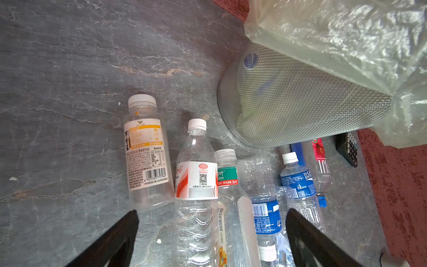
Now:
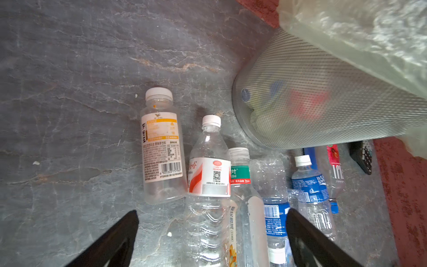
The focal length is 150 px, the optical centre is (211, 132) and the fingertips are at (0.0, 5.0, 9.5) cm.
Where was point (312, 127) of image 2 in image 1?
[293, 124]
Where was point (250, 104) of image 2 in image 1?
[235, 106]
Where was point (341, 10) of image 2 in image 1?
[299, 17]
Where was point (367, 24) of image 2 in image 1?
[323, 28]
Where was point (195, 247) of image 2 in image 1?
[184, 252]
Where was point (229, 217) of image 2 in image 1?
[218, 219]
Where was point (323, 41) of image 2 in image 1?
[285, 46]
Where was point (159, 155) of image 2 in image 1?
[143, 162]
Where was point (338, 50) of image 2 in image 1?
[300, 54]
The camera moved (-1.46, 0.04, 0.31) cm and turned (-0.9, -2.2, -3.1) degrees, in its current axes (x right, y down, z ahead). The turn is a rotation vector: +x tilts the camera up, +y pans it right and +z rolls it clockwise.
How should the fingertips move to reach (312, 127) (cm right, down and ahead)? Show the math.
In image 1: (293, 124)
Lens distortion: small
Corrected for the turn = (293, 124) rotated by (0.9, 2.2, 3.1) degrees = (301, 126)
Disparity in x = 301 - 312 = -11 px
Pixels from centre = 301 - 211 = 90 px
Depth = (focal length * move right - pixels from centre * move ahead) / disparity = (150 * (-1.46) - 90 * 0.31) / (-11) = (-219 - 27.9) / (-11) = -246.9 / (-11) = 22.4 cm
Right of the camera = (x - centre x) * depth / focal length = (312 - 211) * 22.4 / 150 = 15.1 cm
Down from the camera = (y - centre y) * depth / focal length = (127 - 132) * 22.4 / 150 = -0.7 cm
From the fingertips = (right, down, depth) - fingertips = (15.1, -0.7, 22.4) - (0.0, 5.0, 9.5) = (15.1, -5.7, 12.9) cm
Between the fingers? no
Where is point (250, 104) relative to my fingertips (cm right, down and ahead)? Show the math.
In image 1: (235, 106)
Lens distortion: small
Corrected for the turn = (235, 106) rotated by (0.9, 2.2, 3.1) degrees = (242, 105)
Disparity in x = 242 - 250 = -8 px, too small to triangulate
Depth by eye: about 30.8 cm
Right of the camera: about 8.1 cm
Down from the camera: about -5.4 cm
From the fingertips = (right, down, depth) - fingertips = (8.1, -5.4, 30.8) - (0.0, 5.0, 9.5) = (8.1, -10.4, 21.3) cm
Between the fingers? no
